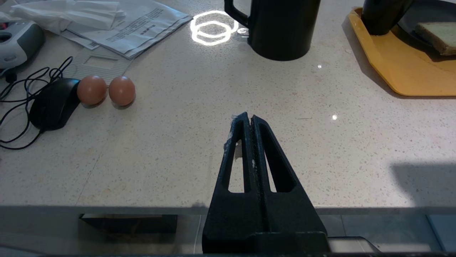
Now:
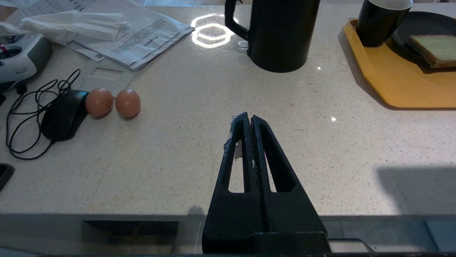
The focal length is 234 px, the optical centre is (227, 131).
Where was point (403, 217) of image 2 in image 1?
[415, 209]
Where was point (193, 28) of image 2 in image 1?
[191, 17]
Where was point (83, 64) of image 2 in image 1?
[77, 52]
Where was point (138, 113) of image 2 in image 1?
[133, 101]
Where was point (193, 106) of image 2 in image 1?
[191, 95]
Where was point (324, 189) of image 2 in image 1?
[330, 180]
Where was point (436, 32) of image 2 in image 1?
[445, 20]
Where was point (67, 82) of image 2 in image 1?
[59, 70]
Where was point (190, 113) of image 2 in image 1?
[187, 101]
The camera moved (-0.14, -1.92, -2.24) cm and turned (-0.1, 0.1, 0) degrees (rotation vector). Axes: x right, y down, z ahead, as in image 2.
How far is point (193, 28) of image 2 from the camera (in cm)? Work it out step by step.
In image 1: (191, 17)
Lens distortion: small
With the camera's turn undone = (191, 17) rotated by (0.1, -0.1, 0) degrees = (191, 16)
Shift in y = 16 - 28 = -12 px
Pixels from centre = 16 - 131 = -115 px
Depth = (focal length × move down - pixels from centre × move ahead) / shift = (234 × (-1.92) - (-115) × (-2.24)) / (-12) = (-449.28 - 257.6) / (-12) = -706.88 / (-12) = 58.9 cm
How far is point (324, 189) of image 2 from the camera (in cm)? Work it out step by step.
In image 1: (330, 180)
Lens distortion: small
With the camera's turn undone = (330, 180) rotated by (0.1, -0.1, 0) degrees = (329, 180)
Shift in y = 180 - 189 = -9 px, too small to triangulate
Estimated depth ≈ 35.4 cm
